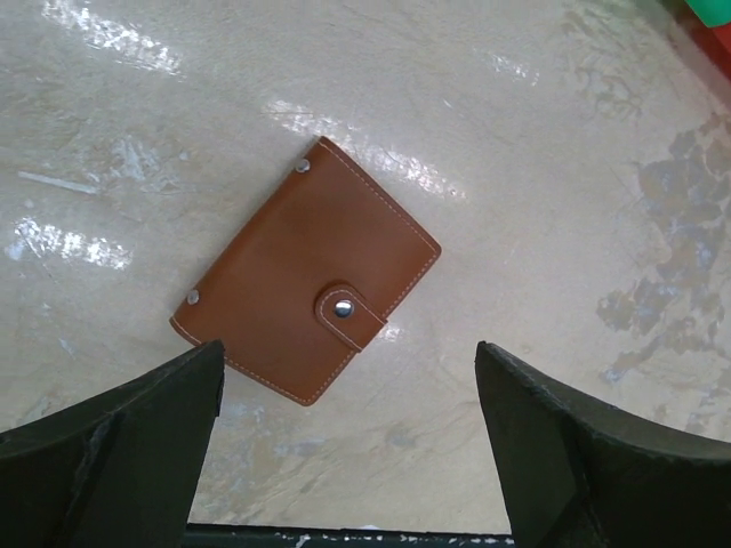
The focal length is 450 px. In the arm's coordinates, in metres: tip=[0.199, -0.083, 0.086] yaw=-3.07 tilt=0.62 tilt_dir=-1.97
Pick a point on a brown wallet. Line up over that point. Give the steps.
Brown wallet: at (311, 279)
Going straight down, the gripper lands at: (313, 295)
Offset right in the image ≈ -0.001 m
Offset up in the image ≈ 0.008 m
Image right, in the arm's axes = (cos(yaw), sin(yaw)) = (cos(-3.07), sin(-3.07)) = (-0.997, -0.072)
Image up, in the arm's axes = (-sin(yaw), cos(yaw)) = (0.072, -0.997)
Move = offset right · image right + offset up · image up = -0.001 · (-0.997, -0.072) + 0.008 · (0.072, -0.997) = (0.002, -0.008) m
Goal = tip + move = (0.199, -0.083) + (0.002, -0.008) = (0.201, -0.091) m
Distance to move = √(0.002² + (-0.008)²) = 0.008 m
Lined up to begin with (within 0.02 m)? 0.008 < 0.02, so yes
